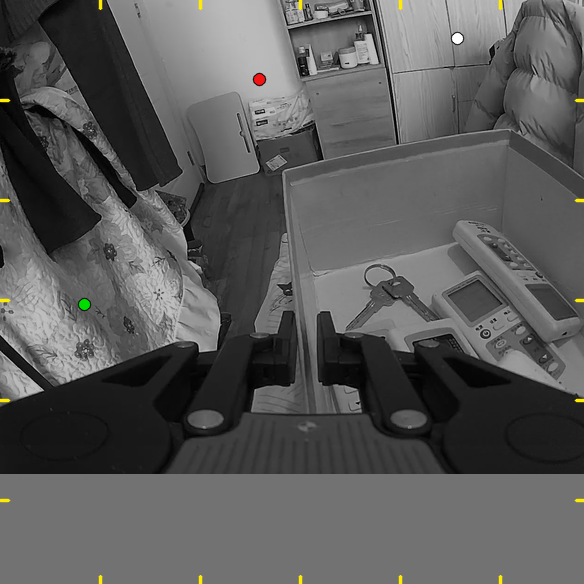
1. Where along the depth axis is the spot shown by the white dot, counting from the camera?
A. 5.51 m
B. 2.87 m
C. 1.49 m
C
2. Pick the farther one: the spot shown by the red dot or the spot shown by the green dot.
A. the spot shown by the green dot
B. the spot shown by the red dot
B
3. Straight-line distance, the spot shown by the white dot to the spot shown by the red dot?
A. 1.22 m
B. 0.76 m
A
